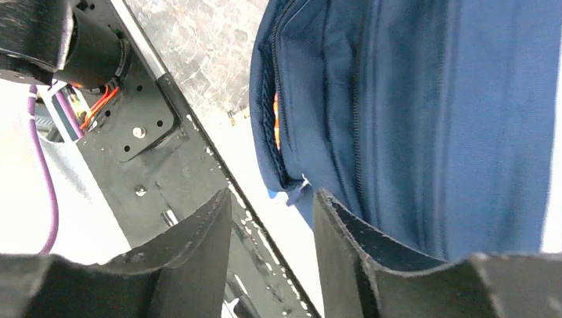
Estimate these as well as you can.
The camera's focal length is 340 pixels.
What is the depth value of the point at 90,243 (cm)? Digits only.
32.1
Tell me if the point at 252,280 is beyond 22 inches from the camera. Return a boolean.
False
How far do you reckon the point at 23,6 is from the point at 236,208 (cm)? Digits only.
19.9
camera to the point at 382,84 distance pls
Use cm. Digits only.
17.9
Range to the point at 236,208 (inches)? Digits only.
11.5
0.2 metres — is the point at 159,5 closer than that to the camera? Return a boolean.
False
